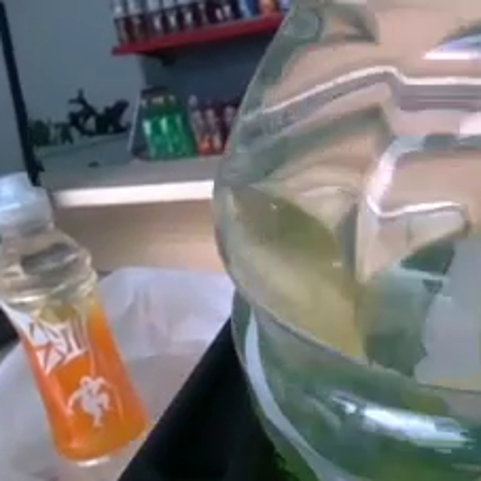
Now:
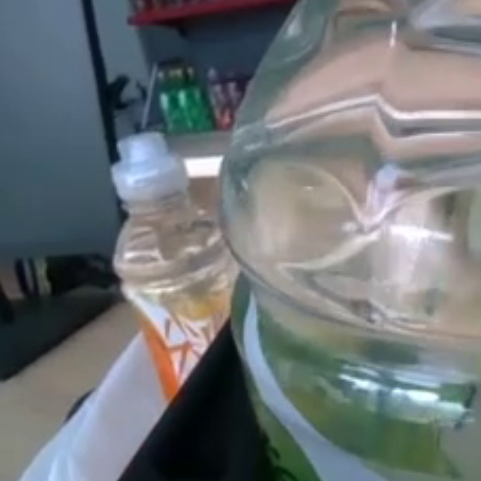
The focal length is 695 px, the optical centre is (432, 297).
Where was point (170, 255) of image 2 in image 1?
[31, 271]
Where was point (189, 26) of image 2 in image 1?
[170, 56]
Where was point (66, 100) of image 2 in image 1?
out of view
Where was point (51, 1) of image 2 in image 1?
out of view
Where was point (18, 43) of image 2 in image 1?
out of view
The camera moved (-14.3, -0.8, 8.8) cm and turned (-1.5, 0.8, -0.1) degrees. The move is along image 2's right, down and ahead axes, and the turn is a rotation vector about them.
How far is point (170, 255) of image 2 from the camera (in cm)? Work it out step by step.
Same point in image 1: (31, 271)
Lens distortion: small
With the camera's turn undone = (31, 271) rotated by (1.5, -0.8, 0.1) degrees = (17, 252)
Parallax in x = 17 − 170 = -153 px
Pixels from centre = 17 − 432 = -415 px
Depth = (focal length × move right − pixels from centre × move ahead) / parallax = (695 × (-14.3) − (-415) × 8.8) / (-153) = (-9938.5 − (-3652)) / (-153) = -6286.5 / (-153) = 41.1 cm
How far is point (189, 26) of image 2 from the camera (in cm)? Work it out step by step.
Same point in image 1: (170, 56)
Lens distortion: small
With the camera's turn undone = (170, 56) rotated by (1.5, -0.8, 0.1) degrees = (157, 34)
Parallax in x = 157 − 189 = -32 px
Pixels from centre = 157 − 432 = -275 px
Depth = (focal length × move right − pixels from centre × move ahead) / parallax = (695 × (-14.3) − (-275) × 8.8) / (-32) = (-9938.5 − (-2420)) / (-32) = -7518.5 / (-32) = 235.0 cm
